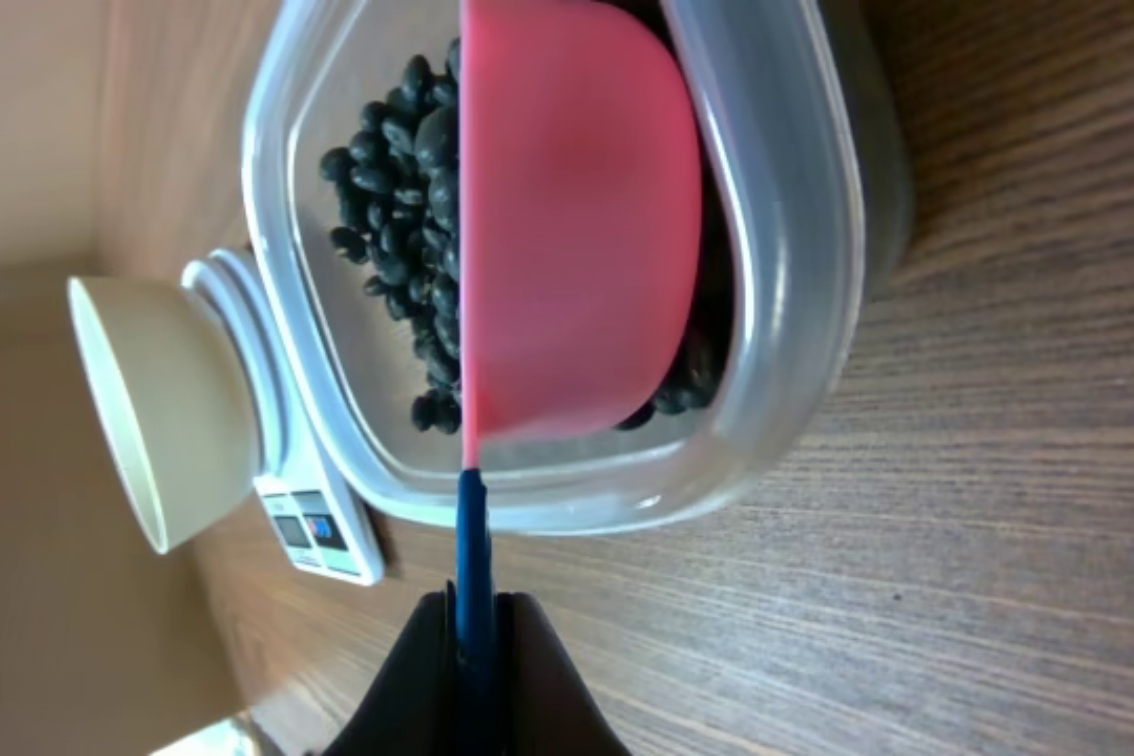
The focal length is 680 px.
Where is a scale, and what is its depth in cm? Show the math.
Position in the image: (318, 517)
Endpoints: (204, 260), (345, 581)
Span in pixels = sqrt((345 - 204)^2 + (581 - 260)^2) = 351 px
Physical span ≈ 20.9 cm
Distance = focal length * physical span / span in pixels = 680 * 20.9 / 351 = 40.5 cm
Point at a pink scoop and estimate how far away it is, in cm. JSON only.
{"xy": [580, 139], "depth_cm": 9.7}
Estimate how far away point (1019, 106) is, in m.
0.110
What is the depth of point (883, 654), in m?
0.156
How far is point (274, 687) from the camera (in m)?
0.819
